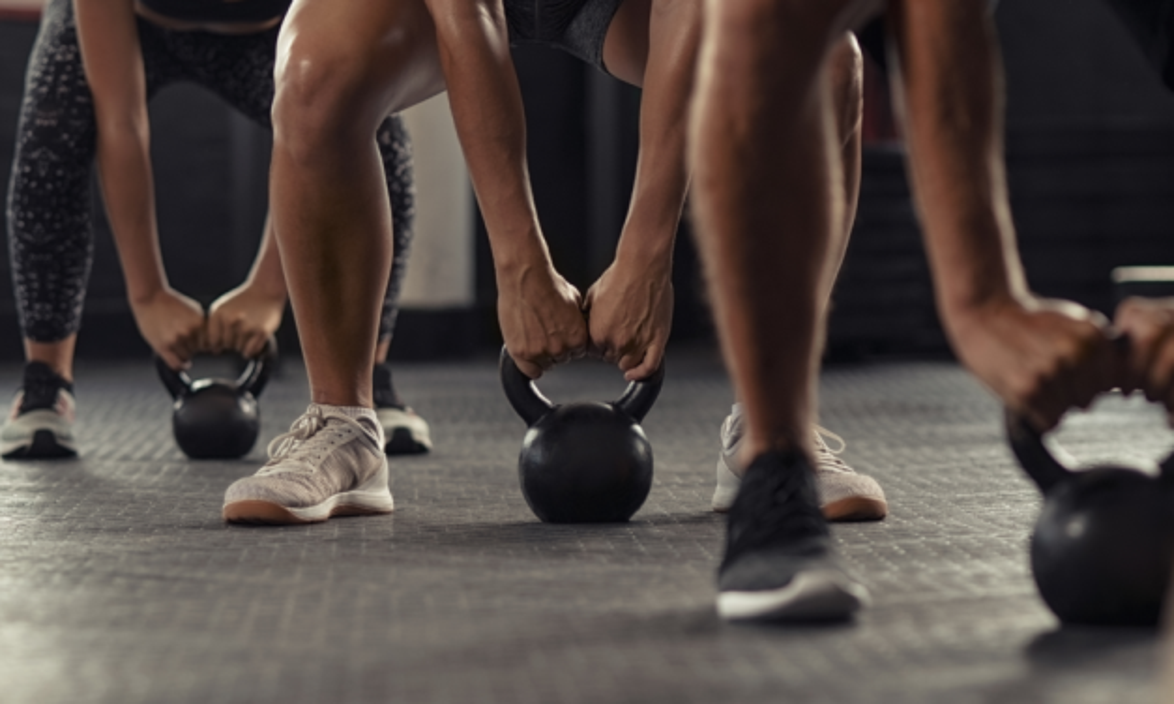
Compute the norm of the vector from the black and white sneaker @ x=783, y=551 to the black kettlebell @ x=583, y=450.

68 cm.

I wonder if the black and white sneaker @ x=783, y=551 is further away from the camera than the sneaker @ x=826, y=474.

Nope.

Roughly how far is the surface at x=942, y=49 from the sneaker @ x=826, y=474 in the actual scene?

84 cm.

Estimate how far the surface at x=51, y=87 lies from the surface at x=781, y=341 in the physical scene.

201 cm.

What's the camera depth reading for the surface at x=781, y=341?

256 cm.

What distance is the black kettlebell @ x=583, y=450 from the camera at?

315 cm.

